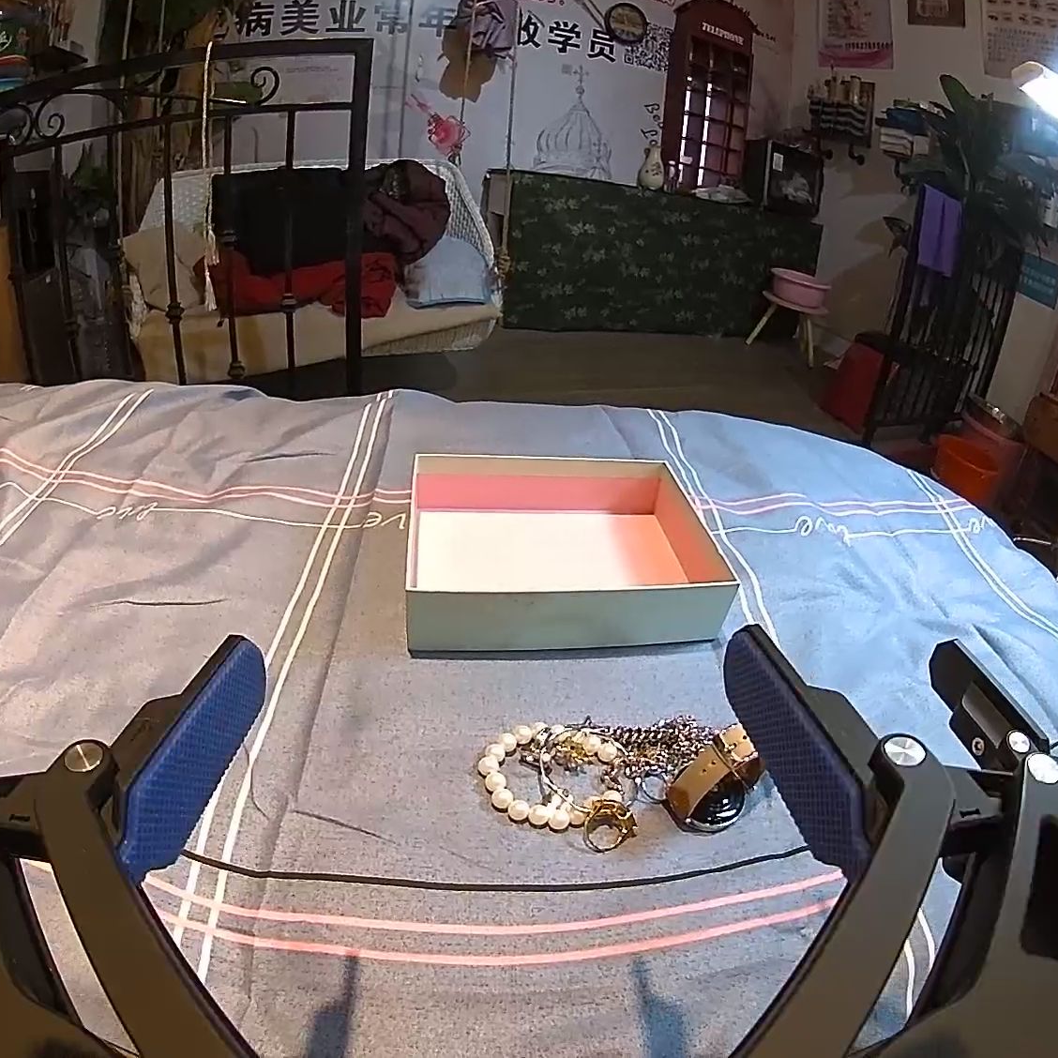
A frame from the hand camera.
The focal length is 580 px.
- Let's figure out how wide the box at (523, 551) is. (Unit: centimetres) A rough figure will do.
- about 21 centimetres
